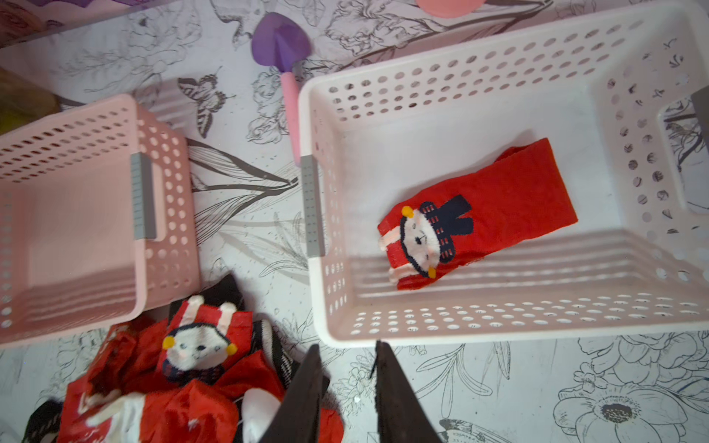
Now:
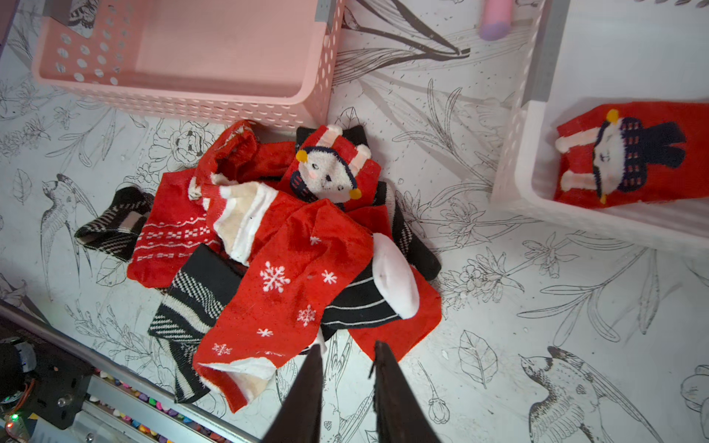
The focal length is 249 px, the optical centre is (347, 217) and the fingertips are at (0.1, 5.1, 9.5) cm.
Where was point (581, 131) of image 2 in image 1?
[390, 230]
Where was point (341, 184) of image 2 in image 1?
[217, 344]
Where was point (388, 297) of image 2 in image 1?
out of view
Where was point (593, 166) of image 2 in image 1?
[407, 257]
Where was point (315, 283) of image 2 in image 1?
out of view
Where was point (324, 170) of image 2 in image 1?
[192, 345]
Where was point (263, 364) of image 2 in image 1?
out of view
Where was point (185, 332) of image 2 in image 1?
out of view
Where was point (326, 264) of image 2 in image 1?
out of view
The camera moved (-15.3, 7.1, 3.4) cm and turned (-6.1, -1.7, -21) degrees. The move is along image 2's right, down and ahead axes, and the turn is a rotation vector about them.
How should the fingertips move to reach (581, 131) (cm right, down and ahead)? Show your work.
Same point in image 1: (390, 230)
Lens distortion: small
Without the rotation = (390, 230) rotated by (6.1, 1.7, 21) degrees = (395, 220)
Parallax in x = 395 - 581 = -186 px
Pixels from centre = 395 - 347 = 48 px
Depth = (focal length × move right - pixels from centre × move ahead) / parallax = (249 × (-15.3) - 48 × 3.4) / (-186) = (-3809.7 - 163.2) / (-186) = -3972.9 / (-186) = 21.4 cm
Right of the camera ≈ 20.2 cm
Down from the camera ≈ -6.8 cm
From the fingertips = (right, down, depth) - fingertips = (20.2, -6.8, 21.4) - (0.1, 5.1, 9.5) = (20.1, -11.9, 11.9) cm
Would the fingertips close on that exact spot? no
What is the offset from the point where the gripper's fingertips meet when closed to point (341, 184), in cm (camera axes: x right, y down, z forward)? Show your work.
Same point in image 1: (217, 344)
Lens distortion: small
Without the rotation = (217, 344) rotated by (6.1, 1.7, 21) degrees = (200, 261)
Parallax in x = 200 - 341 = -141 px
Pixels from centre = 200 - 347 = -147 px
Depth = (focal length × move right - pixels from centre × move ahead) / parallax = (249 × (-15.3) - (-147) × 3.4) / (-141) = (-3809.7 - (-499.8)) / (-141) = -3309.9 / (-141) = 23.5 cm
Right of the camera ≈ -0.6 cm
Down from the camera ≈ -2.9 cm
From the fingertips = (right, down, depth) - fingertips = (-0.6, -2.9, 23.5) - (0.1, 5.1, 9.5) = (-0.7, -8.0, 14.0) cm
Would the fingertips close on that exact spot? no
